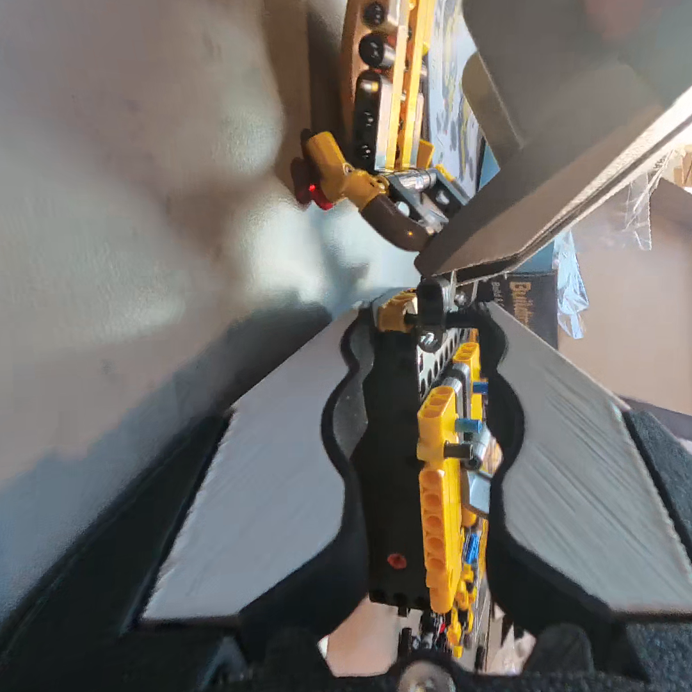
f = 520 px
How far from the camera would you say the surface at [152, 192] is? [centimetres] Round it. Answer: The depth is 9 cm.
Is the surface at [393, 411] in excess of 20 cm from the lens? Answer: no
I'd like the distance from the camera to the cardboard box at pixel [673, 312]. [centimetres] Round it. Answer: Its depth is about 57 cm.
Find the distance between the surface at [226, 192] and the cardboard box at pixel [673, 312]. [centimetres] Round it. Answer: I get 63 cm.
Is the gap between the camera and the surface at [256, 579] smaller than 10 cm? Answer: yes
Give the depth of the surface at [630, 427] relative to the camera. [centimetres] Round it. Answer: I'd say 8 cm.
